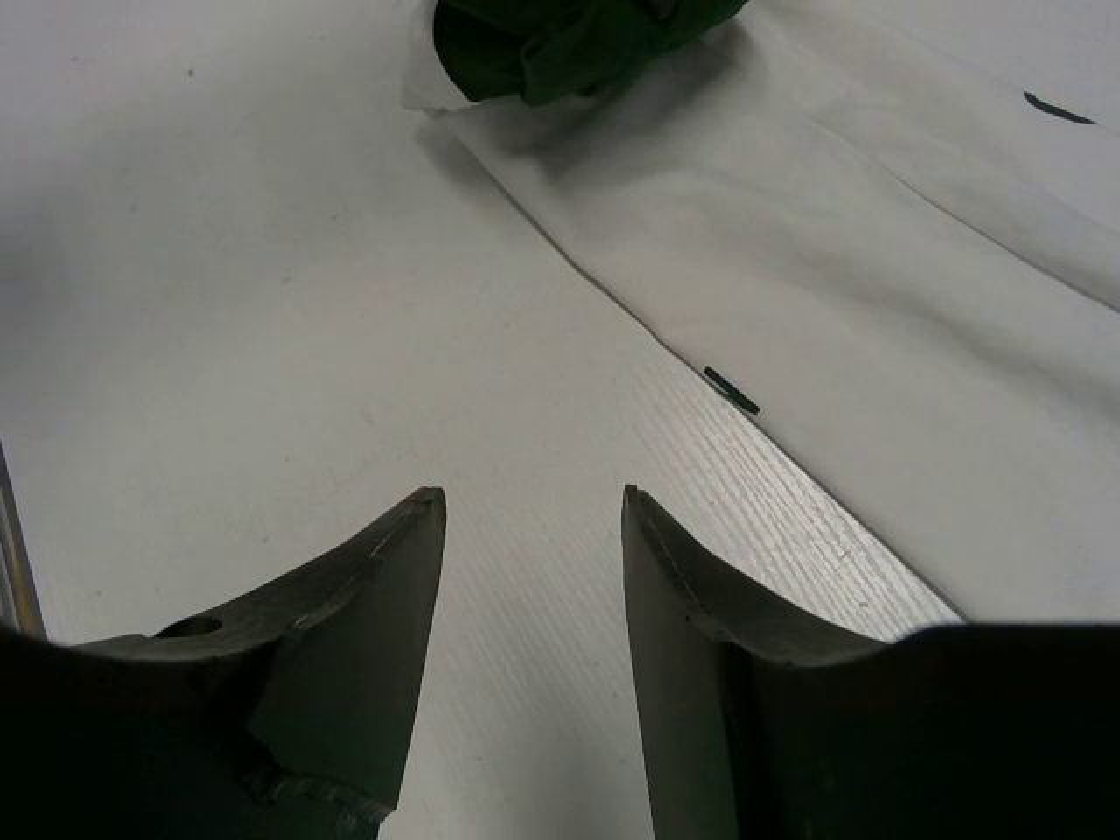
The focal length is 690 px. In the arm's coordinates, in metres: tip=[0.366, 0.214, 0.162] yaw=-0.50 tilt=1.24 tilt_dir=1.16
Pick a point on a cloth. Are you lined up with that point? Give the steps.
Cloth: pixel (842, 219)
Where the gripper would land if it went straight down: (633, 585)
Error right in the picture ≈ 0.099 m
Error up in the picture ≈ 0.153 m
Picture right, in the arm's axes = (cos(yaw), sin(yaw)) = (cos(-0.50), sin(-0.50)) = (0.878, -0.479)
Picture up, in the arm's axes = (-sin(yaw), cos(yaw)) = (0.479, 0.878)
Move = error right * picture right + error up * picture up = 0.099 * (0.878, -0.479) + 0.153 * (0.479, 0.878) = (0.160, 0.087) m
Goal = tip + move = (0.366, 0.214) + (0.160, 0.087) = (0.526, 0.301) m
Length of the move = sqrt(0.160^2 + 0.087^2) = 0.182 m
Lined up (within 0.02 m)? 0.182 >= 0.02, so no
